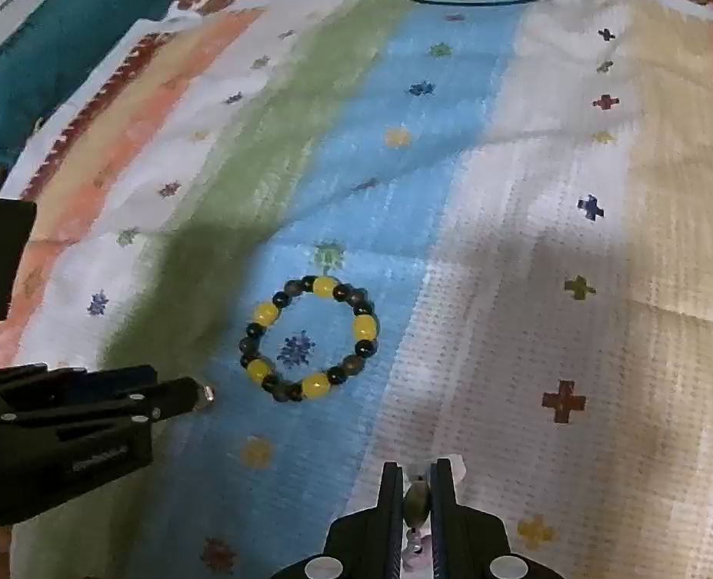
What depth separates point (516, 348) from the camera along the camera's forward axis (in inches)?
8.34

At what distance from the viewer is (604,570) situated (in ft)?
0.48

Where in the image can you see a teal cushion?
(54, 63)

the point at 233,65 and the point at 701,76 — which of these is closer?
the point at 701,76

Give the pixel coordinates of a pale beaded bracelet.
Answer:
(417, 510)

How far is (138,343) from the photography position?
0.965 feet

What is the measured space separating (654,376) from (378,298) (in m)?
0.14

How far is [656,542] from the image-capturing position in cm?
14.5

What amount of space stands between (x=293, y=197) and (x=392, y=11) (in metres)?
0.28

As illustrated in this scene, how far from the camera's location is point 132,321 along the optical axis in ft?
1.01

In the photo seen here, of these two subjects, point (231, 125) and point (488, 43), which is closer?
point (488, 43)

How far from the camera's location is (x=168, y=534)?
8.49 inches

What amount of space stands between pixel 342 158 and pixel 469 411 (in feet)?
0.67

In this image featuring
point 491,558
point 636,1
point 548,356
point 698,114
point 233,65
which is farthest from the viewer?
point 233,65

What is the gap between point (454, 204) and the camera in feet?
0.88

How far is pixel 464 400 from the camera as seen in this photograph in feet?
0.68

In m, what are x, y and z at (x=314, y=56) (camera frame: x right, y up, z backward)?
(-0.048, 0.232, -0.429)

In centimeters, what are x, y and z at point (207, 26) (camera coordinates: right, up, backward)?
(-22.7, 39.0, -59.5)

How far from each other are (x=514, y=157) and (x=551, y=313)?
0.11m
